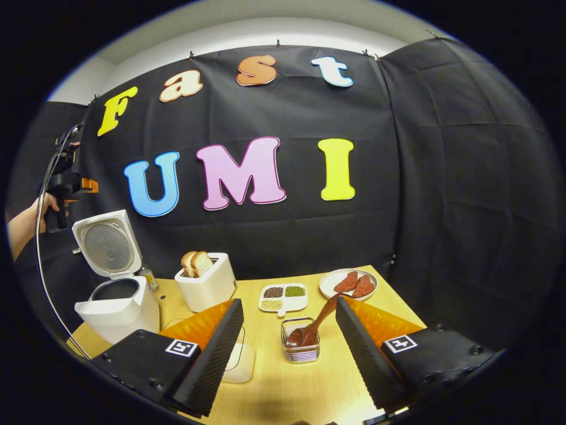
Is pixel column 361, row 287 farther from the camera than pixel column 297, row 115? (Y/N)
N.
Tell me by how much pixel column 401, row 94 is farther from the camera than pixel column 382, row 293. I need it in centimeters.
17.6
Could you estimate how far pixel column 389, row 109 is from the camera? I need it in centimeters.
76.5
